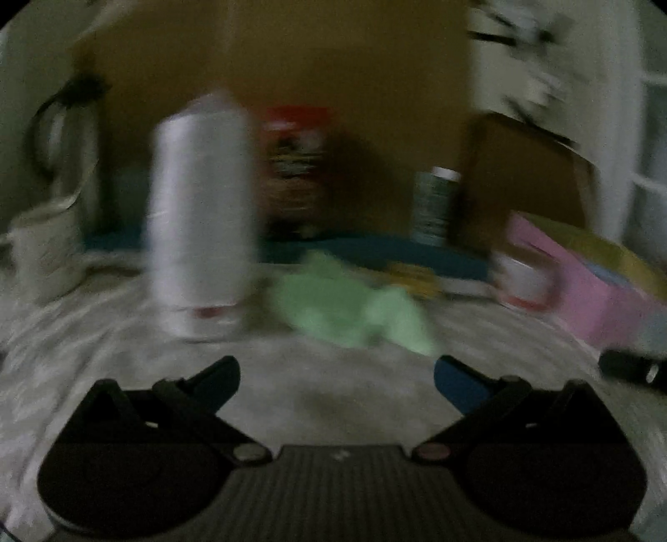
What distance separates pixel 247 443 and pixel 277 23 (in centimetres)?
55.6

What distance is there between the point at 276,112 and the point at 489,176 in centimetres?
38.1

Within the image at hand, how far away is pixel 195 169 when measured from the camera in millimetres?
161

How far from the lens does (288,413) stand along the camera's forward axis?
15.8cm

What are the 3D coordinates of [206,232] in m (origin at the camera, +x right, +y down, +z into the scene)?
(-0.084, -0.031, 0.178)

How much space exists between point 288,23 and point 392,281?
44.7 centimetres

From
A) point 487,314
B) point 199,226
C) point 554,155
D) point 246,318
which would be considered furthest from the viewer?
point 554,155

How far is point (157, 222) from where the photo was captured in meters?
0.172

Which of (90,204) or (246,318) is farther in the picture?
(90,204)

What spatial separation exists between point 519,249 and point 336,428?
0.289 metres

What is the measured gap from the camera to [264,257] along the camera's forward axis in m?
0.339

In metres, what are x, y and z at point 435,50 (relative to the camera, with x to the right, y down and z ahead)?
(0.161, -0.396, 0.398)

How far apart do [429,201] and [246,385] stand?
39.9cm

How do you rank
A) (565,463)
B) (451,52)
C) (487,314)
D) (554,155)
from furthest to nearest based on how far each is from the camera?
(554,155) > (451,52) > (487,314) > (565,463)

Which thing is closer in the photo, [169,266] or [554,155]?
[169,266]

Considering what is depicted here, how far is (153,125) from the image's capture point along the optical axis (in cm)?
40.4

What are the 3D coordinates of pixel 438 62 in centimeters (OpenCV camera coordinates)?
(16.6, -37.5, 40.9)

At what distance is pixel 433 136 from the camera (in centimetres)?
46.7

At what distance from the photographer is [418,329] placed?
22.9 cm

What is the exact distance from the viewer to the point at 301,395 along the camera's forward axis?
171 mm

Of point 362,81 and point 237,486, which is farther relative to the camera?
point 362,81

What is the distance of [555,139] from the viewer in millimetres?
471

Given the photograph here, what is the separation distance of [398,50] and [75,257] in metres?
0.537
